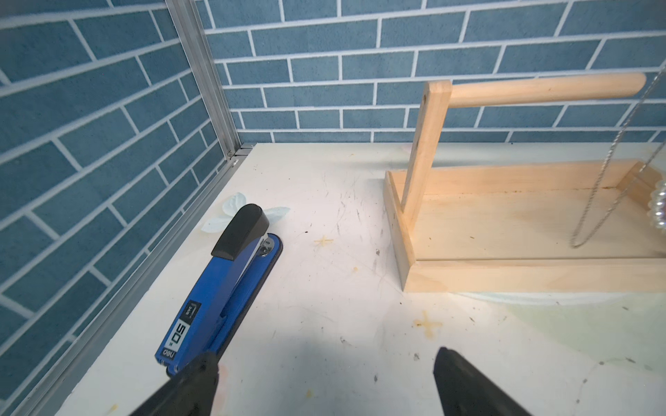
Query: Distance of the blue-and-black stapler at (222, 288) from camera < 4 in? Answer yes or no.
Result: No
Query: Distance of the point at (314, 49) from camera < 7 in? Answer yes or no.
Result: No
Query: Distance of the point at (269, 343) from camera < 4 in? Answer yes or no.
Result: No
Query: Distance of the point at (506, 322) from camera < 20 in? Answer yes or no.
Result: Yes
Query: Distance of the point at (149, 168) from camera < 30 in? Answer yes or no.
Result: Yes
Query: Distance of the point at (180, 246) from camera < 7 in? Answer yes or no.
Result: No
